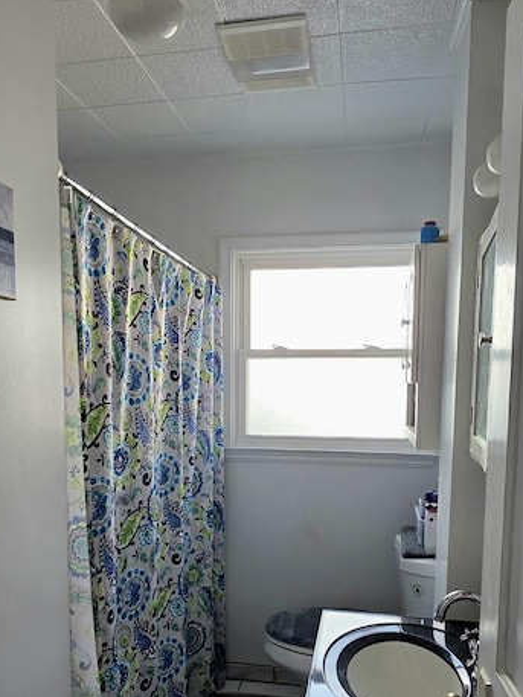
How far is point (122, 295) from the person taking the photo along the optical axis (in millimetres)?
1772

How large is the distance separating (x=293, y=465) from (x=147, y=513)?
1058mm

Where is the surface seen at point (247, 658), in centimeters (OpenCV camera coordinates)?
(-7, 158, 268)

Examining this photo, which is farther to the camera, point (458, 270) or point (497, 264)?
point (458, 270)

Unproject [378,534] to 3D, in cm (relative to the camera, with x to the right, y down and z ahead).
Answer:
(56, 90, 264)

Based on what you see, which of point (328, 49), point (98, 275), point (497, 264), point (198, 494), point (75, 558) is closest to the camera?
point (497, 264)

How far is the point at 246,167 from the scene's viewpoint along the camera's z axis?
286 cm

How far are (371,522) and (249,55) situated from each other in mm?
1958

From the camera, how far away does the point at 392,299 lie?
2.83 metres

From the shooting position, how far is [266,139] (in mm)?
2681

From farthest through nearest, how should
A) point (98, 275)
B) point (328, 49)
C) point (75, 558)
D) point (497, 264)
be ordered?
point (328, 49) → point (98, 275) → point (75, 558) → point (497, 264)

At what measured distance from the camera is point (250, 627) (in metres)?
2.70

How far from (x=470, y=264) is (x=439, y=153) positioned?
114 centimetres

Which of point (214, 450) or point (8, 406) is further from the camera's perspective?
point (214, 450)

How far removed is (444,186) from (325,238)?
1.85 feet

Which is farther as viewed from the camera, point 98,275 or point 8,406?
point 98,275

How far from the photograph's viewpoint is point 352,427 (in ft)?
9.19

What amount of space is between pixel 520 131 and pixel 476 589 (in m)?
1.32

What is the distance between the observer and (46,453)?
4.00 feet

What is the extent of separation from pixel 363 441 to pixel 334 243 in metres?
0.95

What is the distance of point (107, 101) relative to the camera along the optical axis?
231 cm

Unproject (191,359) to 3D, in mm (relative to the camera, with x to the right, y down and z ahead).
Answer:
(-292, 60, 2372)

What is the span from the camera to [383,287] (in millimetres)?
2835
